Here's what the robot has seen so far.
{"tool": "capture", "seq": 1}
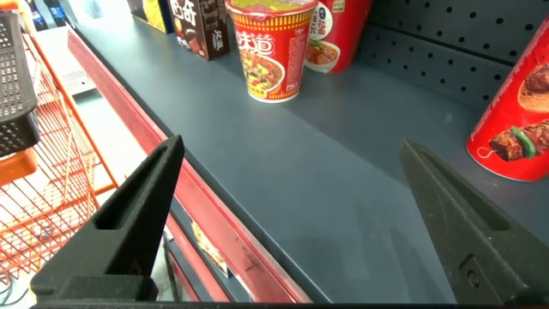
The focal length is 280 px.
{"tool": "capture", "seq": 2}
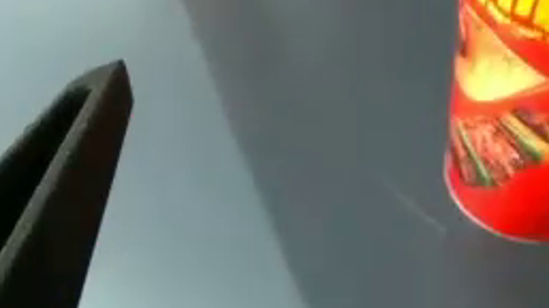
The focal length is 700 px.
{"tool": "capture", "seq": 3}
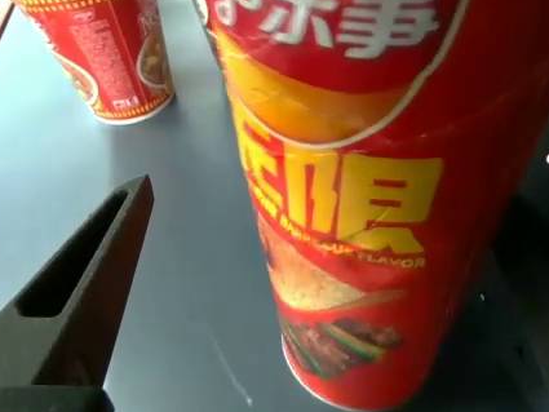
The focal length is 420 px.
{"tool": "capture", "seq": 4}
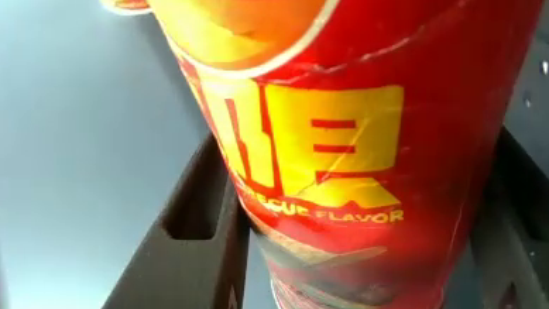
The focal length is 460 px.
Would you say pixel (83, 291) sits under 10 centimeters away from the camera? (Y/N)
N.

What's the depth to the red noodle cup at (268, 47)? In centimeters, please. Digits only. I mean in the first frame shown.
25.2

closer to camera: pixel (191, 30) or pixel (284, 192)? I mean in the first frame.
pixel (284, 192)

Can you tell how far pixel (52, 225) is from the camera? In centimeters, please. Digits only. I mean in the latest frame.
25.5

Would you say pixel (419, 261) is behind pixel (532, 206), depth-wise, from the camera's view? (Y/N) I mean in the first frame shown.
N.

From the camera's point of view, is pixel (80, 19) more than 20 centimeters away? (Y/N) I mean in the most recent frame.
Y.

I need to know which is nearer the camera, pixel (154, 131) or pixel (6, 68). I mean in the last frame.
pixel (154, 131)

